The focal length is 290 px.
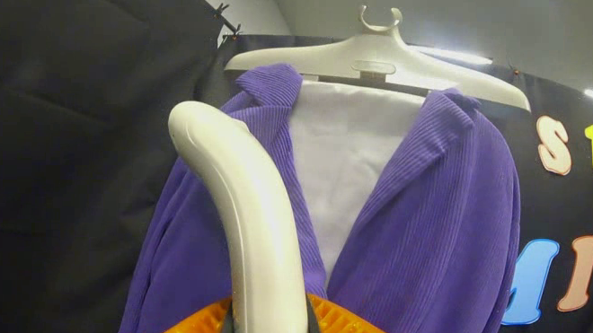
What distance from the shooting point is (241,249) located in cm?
11.5

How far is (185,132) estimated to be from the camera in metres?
0.144

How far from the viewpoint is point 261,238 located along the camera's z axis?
4.60 inches

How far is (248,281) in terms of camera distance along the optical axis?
108 millimetres

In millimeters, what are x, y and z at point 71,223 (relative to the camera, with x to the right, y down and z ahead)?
(-578, 169, 587)

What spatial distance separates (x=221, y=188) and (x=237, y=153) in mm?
20

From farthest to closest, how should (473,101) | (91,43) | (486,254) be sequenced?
(91,43) > (473,101) > (486,254)

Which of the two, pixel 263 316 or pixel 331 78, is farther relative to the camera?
pixel 331 78

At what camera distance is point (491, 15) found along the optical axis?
184.6cm

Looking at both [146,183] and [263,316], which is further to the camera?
[146,183]

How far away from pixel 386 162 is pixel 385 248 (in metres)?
0.084

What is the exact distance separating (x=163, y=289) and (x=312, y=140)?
212mm

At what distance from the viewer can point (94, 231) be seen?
2.079 feet

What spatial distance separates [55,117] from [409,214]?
0.739 meters

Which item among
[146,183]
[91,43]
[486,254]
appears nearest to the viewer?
[486,254]

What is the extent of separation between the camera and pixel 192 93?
0.988 m

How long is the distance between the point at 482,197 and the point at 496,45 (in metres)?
3.091

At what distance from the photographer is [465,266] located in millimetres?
197

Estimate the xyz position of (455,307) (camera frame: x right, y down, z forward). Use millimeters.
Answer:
(132, 129, 187)

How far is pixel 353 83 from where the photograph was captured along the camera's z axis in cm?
30.5

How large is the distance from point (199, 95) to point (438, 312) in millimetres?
1017

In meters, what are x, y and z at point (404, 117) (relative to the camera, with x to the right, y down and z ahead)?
(0.100, -0.052, 0.256)

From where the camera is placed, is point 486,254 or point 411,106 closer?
point 486,254
